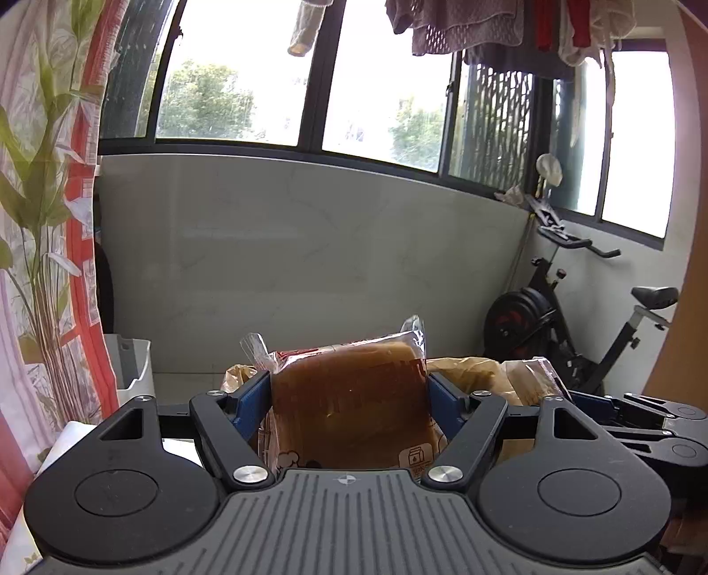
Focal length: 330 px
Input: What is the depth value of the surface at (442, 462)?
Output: Roughly 2.5 inches from the viewpoint.
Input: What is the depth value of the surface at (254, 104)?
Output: Roughly 50.2 inches from the viewpoint.
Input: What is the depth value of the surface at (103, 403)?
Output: Roughly 23.3 inches from the viewpoint.
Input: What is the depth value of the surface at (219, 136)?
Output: Roughly 50.4 inches from the viewpoint.
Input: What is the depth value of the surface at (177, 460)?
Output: Roughly 2.4 inches from the viewpoint.
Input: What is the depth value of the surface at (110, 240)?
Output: Roughly 44.4 inches from the viewpoint.
